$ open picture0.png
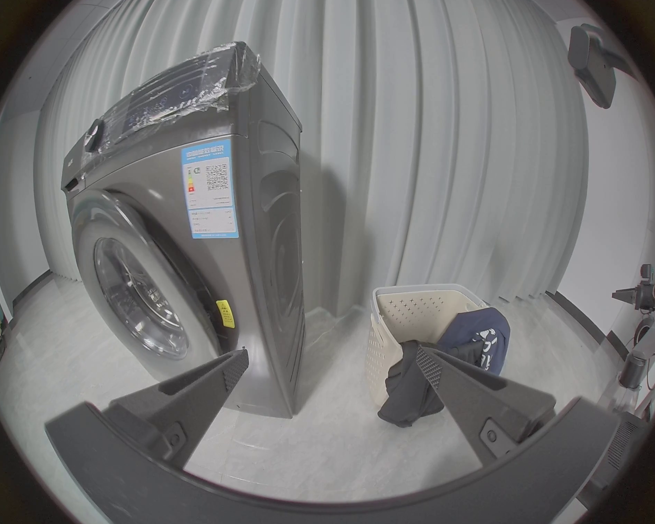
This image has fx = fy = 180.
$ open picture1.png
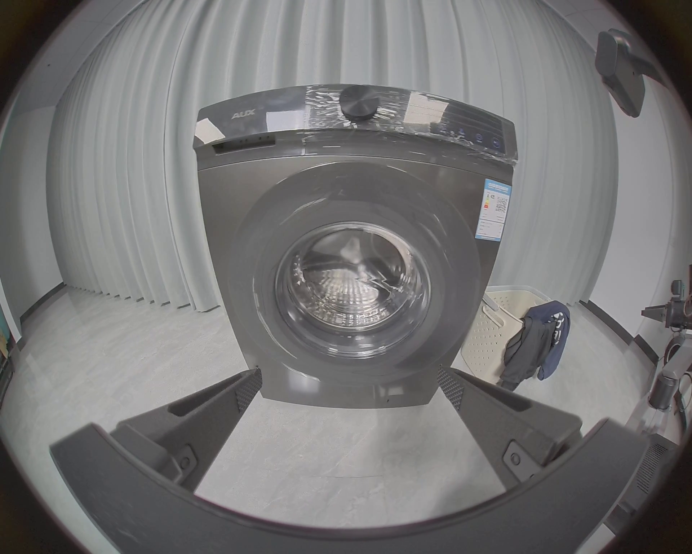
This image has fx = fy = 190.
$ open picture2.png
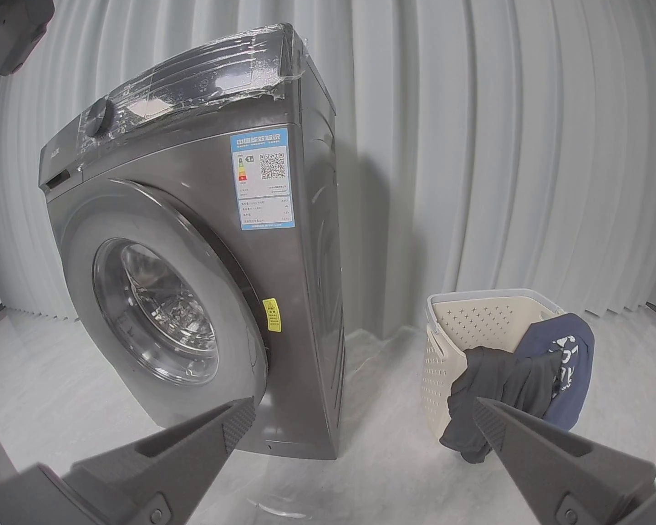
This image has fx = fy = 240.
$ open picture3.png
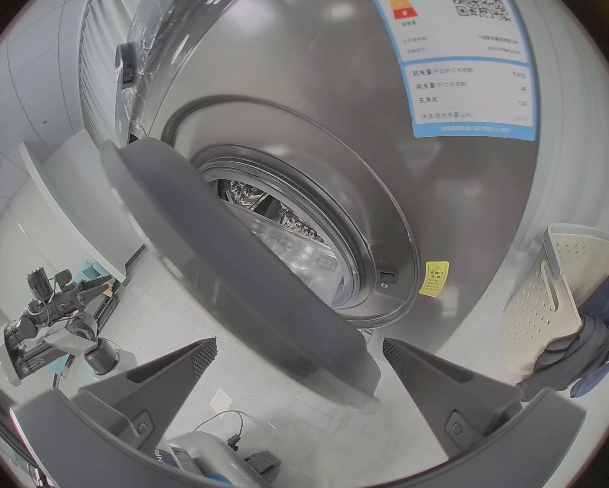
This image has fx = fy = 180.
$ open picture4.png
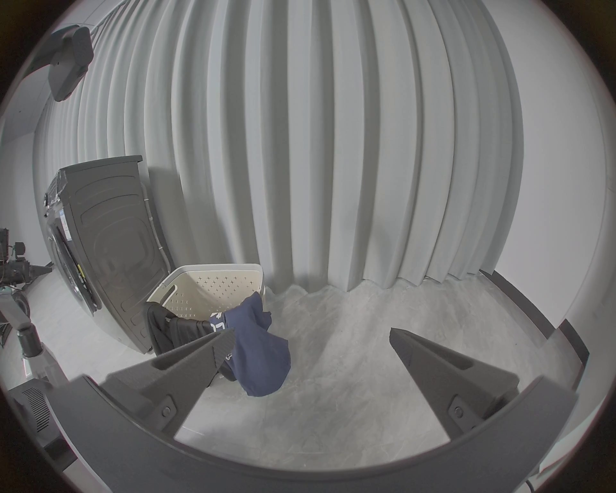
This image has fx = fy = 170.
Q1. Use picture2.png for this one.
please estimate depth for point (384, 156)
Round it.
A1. 69 cm

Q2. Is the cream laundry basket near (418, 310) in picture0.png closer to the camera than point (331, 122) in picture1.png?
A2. No

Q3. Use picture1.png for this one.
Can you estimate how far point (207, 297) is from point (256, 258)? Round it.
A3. 96 cm

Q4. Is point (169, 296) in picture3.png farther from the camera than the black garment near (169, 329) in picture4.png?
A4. Yes

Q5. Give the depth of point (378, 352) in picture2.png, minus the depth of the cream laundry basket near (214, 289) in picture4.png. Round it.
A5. 25 cm

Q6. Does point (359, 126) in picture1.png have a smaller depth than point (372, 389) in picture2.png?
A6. Yes

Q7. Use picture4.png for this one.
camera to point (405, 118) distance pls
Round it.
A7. 55 cm

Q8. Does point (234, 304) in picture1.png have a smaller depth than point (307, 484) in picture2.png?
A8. Yes

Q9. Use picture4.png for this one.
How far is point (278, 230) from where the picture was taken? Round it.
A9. 79 cm

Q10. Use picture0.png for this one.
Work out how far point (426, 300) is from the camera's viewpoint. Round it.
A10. 59 cm

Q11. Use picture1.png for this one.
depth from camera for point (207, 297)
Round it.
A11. 98 cm

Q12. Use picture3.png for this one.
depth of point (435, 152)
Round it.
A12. 7 cm

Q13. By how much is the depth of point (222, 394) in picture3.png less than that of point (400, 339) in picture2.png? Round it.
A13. 39 cm

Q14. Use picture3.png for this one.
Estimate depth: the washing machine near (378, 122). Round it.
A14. 8 cm

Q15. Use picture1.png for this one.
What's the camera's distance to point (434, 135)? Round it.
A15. 22 cm

